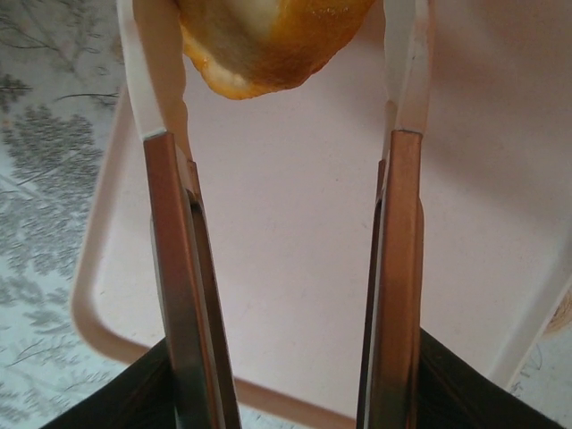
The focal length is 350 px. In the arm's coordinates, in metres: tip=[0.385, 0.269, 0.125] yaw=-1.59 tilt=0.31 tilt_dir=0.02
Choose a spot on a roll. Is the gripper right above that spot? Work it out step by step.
Roll: pixel (268, 36)
Where the gripper would land: (294, 242)
Offset right in the picture ≈ -0.007 m
Offset up in the picture ≈ 0.085 m
Picture right, in the arm's axes = (cos(yaw), sin(yaw)) = (cos(-1.59), sin(-1.59)) = (-0.019, -1.000)
Picture up, in the arm's axes = (-sin(yaw), cos(yaw)) = (1.000, -0.019)
Move = offset right × picture right + offset up × picture up = -0.007 × (-0.019, -1.000) + 0.085 × (1.000, -0.019) = (0.085, 0.005) m
Target = tip + move = (0.385, 0.269) + (0.085, 0.005) = (0.470, 0.274) m
Distance to move = √(0.085² + 0.005²) = 0.085 m
Lined up (within 0.02 m)? 0.085 ≥ 0.02, so no
